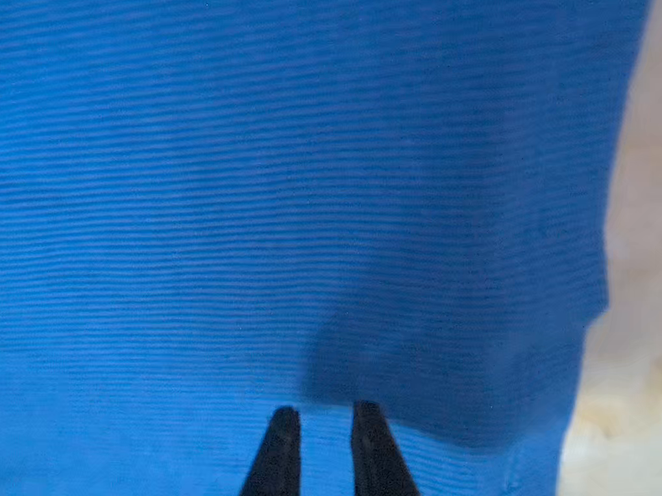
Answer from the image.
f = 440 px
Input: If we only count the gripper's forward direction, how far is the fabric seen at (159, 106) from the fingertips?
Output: 0.8 inches
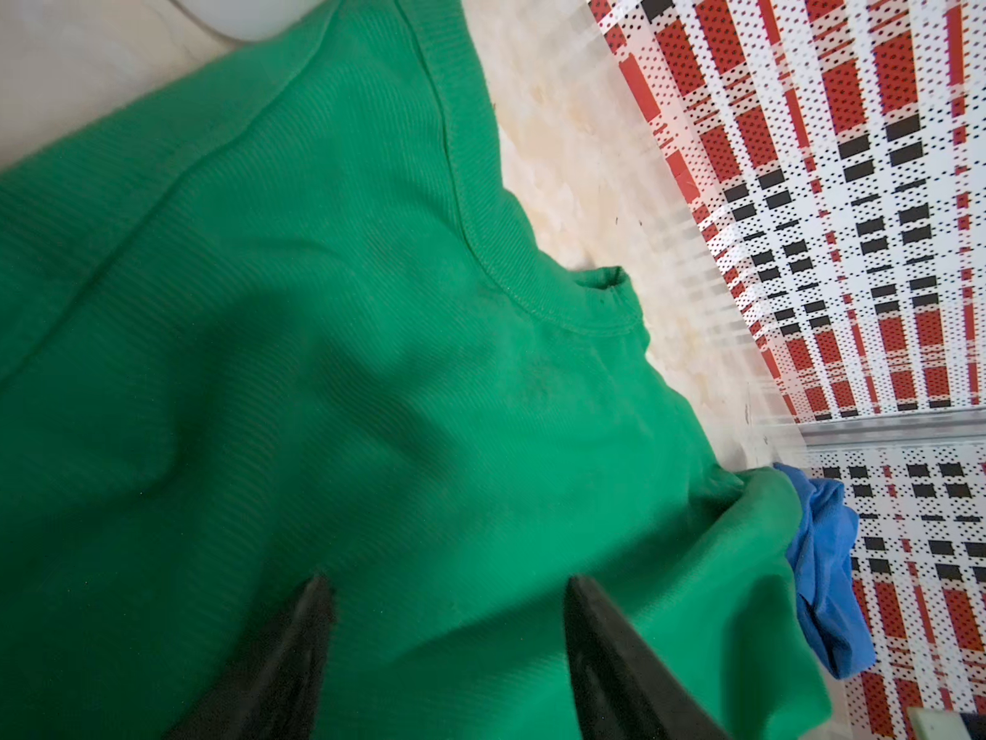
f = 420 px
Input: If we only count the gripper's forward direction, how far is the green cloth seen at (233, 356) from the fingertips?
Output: 0.9 inches
